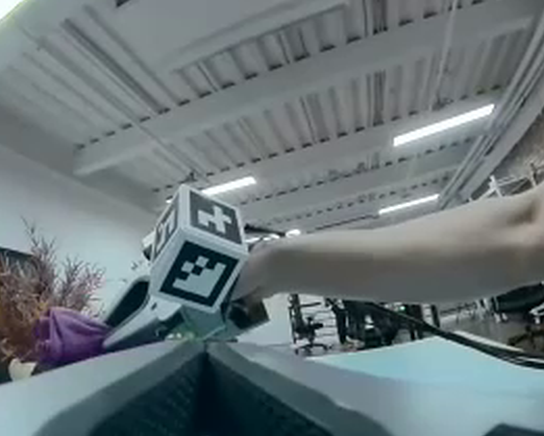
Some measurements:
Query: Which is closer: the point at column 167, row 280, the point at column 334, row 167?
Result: the point at column 167, row 280
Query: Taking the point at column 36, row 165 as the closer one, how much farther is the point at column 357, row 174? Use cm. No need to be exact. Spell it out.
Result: three hundred four centimetres
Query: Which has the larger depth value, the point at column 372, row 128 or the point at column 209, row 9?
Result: the point at column 372, row 128
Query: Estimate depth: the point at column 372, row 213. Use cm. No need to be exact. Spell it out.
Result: six hundred fifty-seven centimetres
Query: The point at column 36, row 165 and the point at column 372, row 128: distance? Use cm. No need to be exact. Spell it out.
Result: five hundred centimetres
